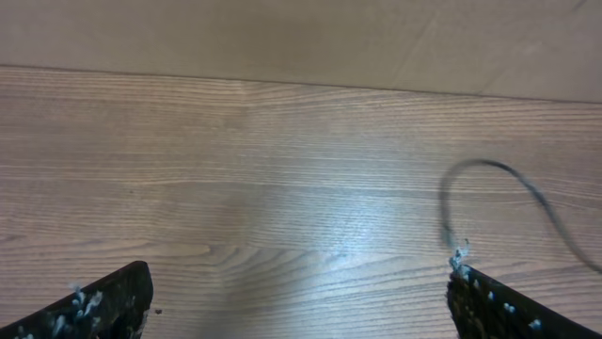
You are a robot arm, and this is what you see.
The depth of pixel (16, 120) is 450mm.
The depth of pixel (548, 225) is 444mm.
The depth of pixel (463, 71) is 435mm.
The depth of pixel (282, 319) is 398mm.
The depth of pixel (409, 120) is 478mm.
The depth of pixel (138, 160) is 443mm.
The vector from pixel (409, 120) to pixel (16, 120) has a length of 594mm.
